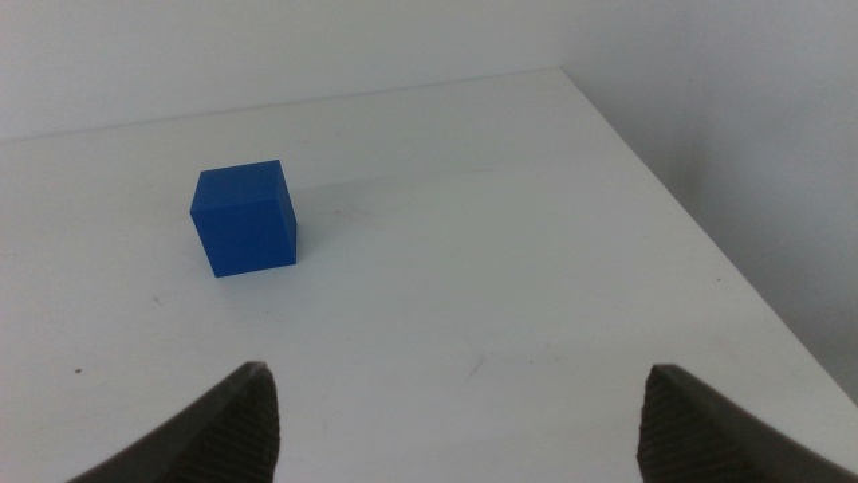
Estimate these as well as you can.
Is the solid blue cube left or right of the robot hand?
left

